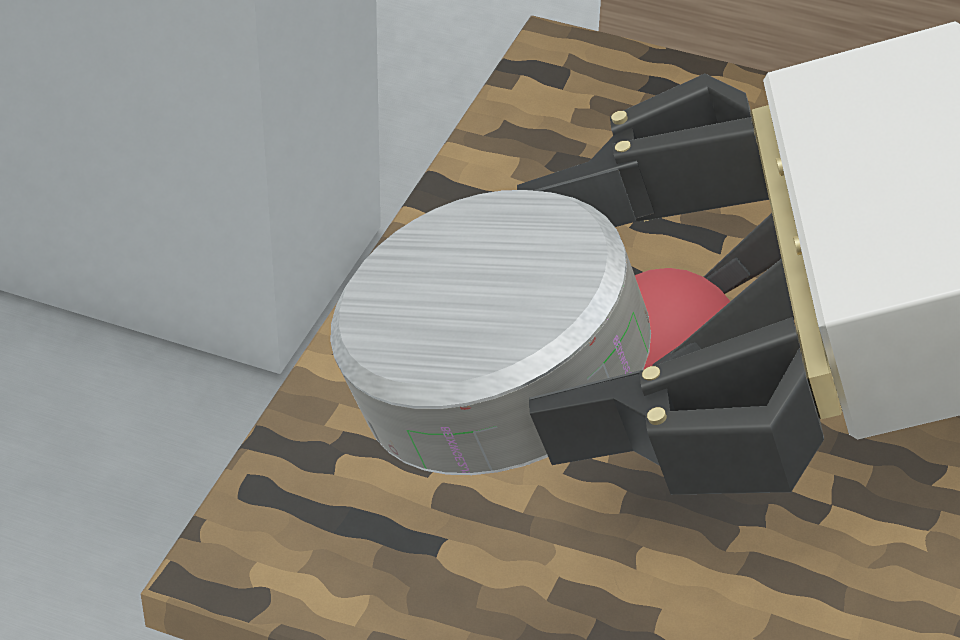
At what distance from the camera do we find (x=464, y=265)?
1.793ft

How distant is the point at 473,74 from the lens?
2409 mm

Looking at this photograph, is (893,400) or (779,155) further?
(779,155)

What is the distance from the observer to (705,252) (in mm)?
1146

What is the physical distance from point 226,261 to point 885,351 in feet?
4.90

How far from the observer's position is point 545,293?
0.53 meters

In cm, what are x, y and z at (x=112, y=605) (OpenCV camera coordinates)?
(-33.4, 25.9, 179.8)

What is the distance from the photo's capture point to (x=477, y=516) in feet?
3.26

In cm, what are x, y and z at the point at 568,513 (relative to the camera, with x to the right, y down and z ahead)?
(4.5, 9.7, 99.6)

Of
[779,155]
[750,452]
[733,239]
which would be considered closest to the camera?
[750,452]

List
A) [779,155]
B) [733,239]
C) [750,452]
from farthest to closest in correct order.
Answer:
[733,239] > [779,155] > [750,452]

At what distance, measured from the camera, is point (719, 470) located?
488 millimetres

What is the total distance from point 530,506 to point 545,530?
1.7cm

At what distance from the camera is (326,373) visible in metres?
1.07

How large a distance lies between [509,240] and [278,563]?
0.46 meters

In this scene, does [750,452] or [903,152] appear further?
[903,152]

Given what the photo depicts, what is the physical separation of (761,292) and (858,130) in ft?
0.91

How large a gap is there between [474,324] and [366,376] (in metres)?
0.03

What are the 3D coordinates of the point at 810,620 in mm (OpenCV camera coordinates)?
(158, 144, 949)

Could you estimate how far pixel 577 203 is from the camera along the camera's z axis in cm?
55.1

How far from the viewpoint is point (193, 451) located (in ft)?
6.37

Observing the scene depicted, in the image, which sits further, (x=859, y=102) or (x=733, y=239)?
(x=733, y=239)

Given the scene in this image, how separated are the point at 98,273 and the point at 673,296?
1.26 meters
